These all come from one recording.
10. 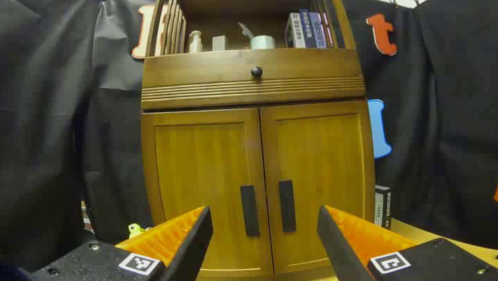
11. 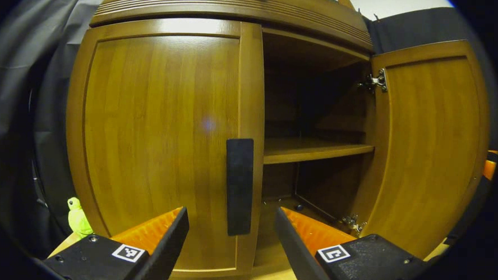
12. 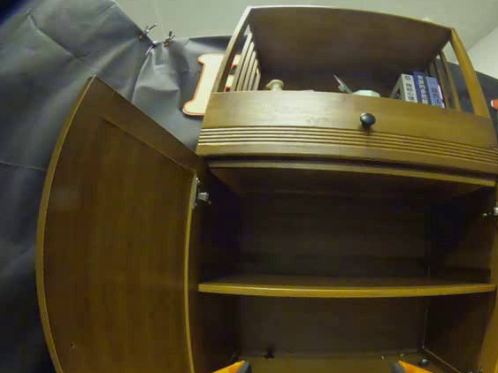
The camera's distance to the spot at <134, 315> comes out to 27.0 centimeters.
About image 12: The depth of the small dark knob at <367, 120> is 40.6 centimeters.
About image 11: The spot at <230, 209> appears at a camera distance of 19.5 centimeters.
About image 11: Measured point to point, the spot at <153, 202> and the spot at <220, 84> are 19.2 centimeters apart.
